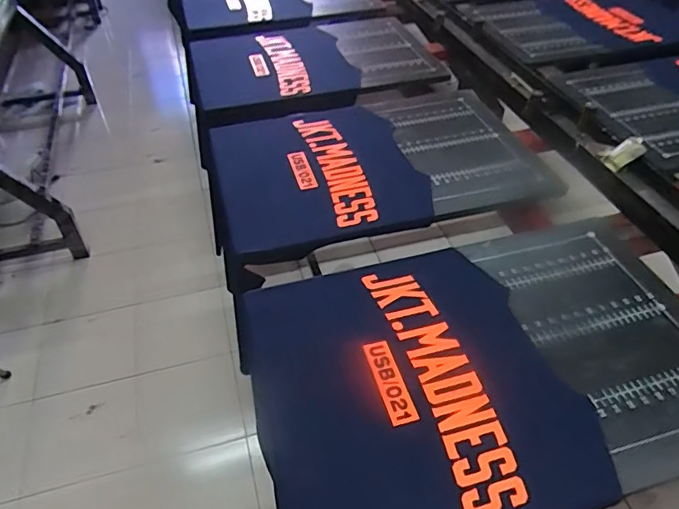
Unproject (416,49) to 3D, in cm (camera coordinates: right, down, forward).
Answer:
(18.9, -50.3, 126.1)

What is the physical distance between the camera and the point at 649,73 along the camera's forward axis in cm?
121.3

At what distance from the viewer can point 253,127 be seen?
3.487ft

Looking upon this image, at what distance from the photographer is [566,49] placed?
132.1cm

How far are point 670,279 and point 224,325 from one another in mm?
1242

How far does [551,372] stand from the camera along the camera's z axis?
2.113ft

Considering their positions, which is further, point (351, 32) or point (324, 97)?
point (351, 32)

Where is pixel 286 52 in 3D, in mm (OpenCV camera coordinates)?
(-131, -505, 1282)

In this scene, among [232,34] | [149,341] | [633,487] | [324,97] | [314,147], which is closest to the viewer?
[633,487]

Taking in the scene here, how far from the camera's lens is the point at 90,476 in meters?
1.345

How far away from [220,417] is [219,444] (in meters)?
0.077

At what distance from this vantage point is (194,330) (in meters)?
1.659

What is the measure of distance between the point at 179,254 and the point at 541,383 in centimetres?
143.2

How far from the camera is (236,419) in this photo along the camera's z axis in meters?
1.479

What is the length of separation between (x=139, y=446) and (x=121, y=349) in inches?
12.78

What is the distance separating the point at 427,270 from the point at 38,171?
1858 mm

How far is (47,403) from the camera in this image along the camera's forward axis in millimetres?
1454

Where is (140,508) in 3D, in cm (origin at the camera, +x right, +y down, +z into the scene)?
(-51.1, 65.2, 131.6)

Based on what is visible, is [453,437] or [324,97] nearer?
[453,437]

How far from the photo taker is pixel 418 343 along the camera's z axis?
0.685m

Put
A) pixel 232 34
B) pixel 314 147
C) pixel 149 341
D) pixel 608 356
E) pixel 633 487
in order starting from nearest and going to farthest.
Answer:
pixel 633 487 → pixel 608 356 → pixel 314 147 → pixel 232 34 → pixel 149 341

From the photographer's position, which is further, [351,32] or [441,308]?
[351,32]

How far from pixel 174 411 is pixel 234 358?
0.744 feet
